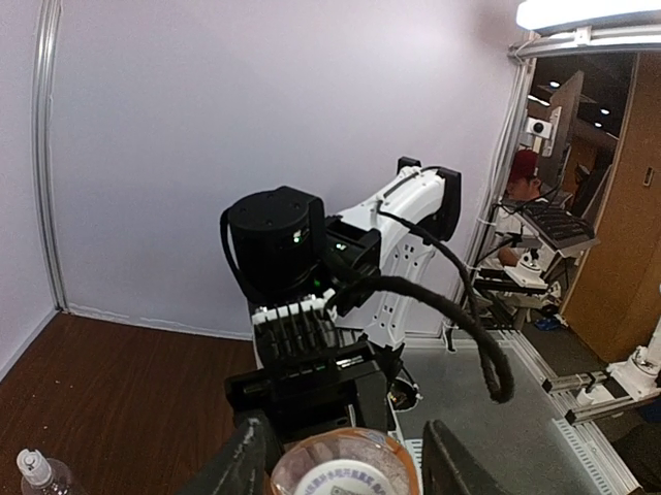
Tell me the distance from the camera to pixel [541, 466].
I'd estimate 50.6 centimeters.
Estimate the camera's range to pixel [128, 397].
About 51.5 centimeters.
Camera-to-pixel [465, 198] range?
It's about 72.6 centimeters away.
